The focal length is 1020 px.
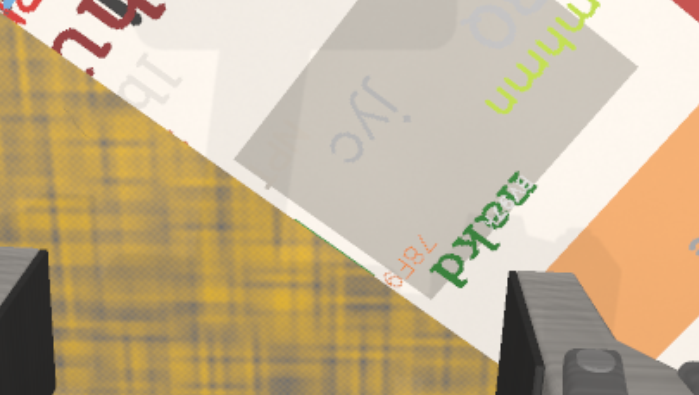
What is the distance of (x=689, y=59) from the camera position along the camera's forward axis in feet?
0.577

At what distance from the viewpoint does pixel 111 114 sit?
0.182 m

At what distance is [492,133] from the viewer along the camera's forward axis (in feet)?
0.595

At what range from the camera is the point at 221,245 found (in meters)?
0.191

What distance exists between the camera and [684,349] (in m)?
0.197

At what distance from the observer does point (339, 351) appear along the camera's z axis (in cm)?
19.9
